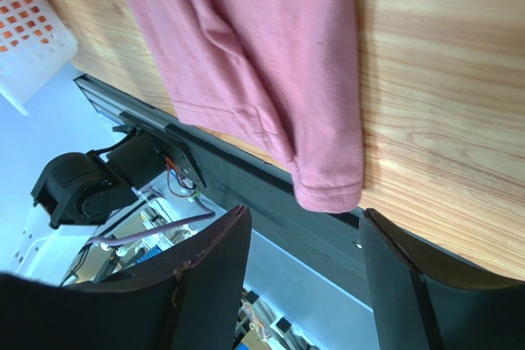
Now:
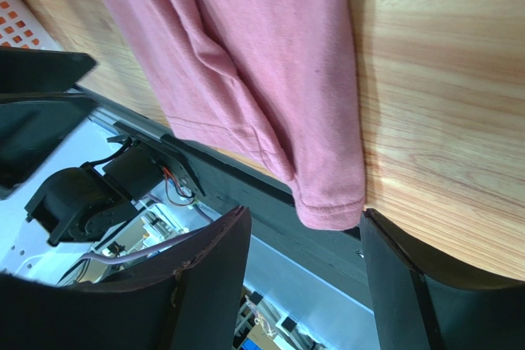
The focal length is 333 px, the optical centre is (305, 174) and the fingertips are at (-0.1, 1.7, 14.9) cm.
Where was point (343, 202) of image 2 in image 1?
[341, 183]
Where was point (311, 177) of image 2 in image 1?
[310, 156]
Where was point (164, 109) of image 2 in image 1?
[170, 94]
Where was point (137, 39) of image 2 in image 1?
[147, 22]
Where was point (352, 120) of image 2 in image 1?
[352, 96]
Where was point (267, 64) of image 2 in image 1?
[272, 42]
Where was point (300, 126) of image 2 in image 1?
[302, 106]
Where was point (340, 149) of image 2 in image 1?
[340, 126]
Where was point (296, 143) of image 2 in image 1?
[297, 123]
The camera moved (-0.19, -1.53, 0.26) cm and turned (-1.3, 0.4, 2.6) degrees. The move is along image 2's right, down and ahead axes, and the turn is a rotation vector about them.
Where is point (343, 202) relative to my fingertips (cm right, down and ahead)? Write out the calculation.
Same point in image 1: (341, 183)
Lens distortion: small
Without the rotation = (341, 183) rotated by (1.3, -0.4, -2.6) degrees = (339, 174)
Shift in y = 174 - 202 = -28 px
Pixels from centre = 174 - 174 = 0 px
Depth = (focal length * move down - pixels from centre * move ahead) / shift = (333 * (-1.53) - 0 * 0.26) / (-28) = (-509.49 - 0) / (-28) = -509.49 / (-28) = 18.2 cm
Right of the camera = (x - centre x) * depth / focal length = (343 - 305) * 18.2 / 333 = 2.1 cm
Down from the camera = (y - centre y) * depth / focal length = (202 - 174) * 18.2 / 333 = 1.5 cm
From the fingertips = (right, down, depth) - fingertips = (2.1, 1.5, 18.2) - (-0.1, 1.7, 14.9) = (2.2, -0.2, 3.3) cm
Is that point where the fingertips would close? no
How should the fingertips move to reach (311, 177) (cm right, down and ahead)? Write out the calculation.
Same point in image 1: (310, 156)
Lens distortion: small
Without the rotation = (310, 156) rotated by (1.3, -0.4, -2.6) degrees = (307, 148)
Shift in y = 148 - 177 = -29 px
Pixels from centre = 148 - 174 = -26 px
Depth = (focal length * move down - pixels from centre * move ahead) / shift = (333 * (-1.53) - (-26) * 0.26) / (-29) = (-509.49 - (-6.76)) / (-29) = -502.73 / (-29) = 17.3 cm
Right of the camera = (x - centre x) * depth / focal length = (311 - 305) * 17.3 / 333 = 0.3 cm
Down from the camera = (y - centre y) * depth / focal length = (177 - 174) * 17.3 / 333 = 0.2 cm
From the fingertips = (right, down, depth) - fingertips = (0.3, 0.2, 17.3) - (-0.1, 1.7, 14.9) = (0.4, -1.5, 2.4) cm
Is that point where the fingertips would close? no
